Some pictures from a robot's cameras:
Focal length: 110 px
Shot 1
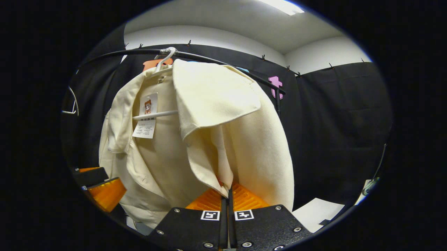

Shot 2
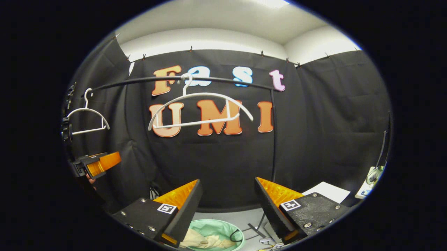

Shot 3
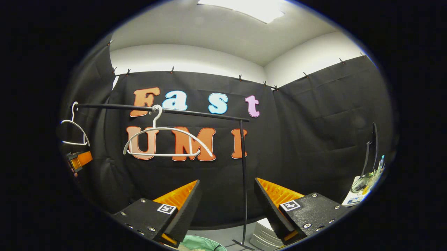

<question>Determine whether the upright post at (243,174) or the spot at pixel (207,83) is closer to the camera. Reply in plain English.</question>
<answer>The upright post at (243,174), it seems.</answer>
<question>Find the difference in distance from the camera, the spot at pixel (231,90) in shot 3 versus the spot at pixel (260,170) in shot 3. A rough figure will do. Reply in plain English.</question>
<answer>It's 177 mm deeper.</answer>
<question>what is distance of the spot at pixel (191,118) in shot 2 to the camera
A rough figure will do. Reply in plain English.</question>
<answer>Estimated at 881 mm.</answer>
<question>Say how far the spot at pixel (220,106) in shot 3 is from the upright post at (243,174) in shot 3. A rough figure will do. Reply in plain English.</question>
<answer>Best guess: 812 mm.</answer>
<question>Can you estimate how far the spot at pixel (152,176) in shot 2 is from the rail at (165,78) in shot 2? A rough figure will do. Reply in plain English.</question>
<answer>It comes to 972 mm.</answer>
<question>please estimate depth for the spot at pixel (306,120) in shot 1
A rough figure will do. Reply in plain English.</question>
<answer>Around 983 mm.</answer>
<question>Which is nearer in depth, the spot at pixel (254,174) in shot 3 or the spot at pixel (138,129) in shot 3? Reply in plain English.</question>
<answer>The spot at pixel (138,129) in shot 3, by the look of it.</answer>
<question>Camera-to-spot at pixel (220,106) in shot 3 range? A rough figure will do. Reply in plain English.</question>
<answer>Roughly 1127 mm.</answer>
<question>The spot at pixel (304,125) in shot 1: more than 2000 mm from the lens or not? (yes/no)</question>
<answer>No</answer>
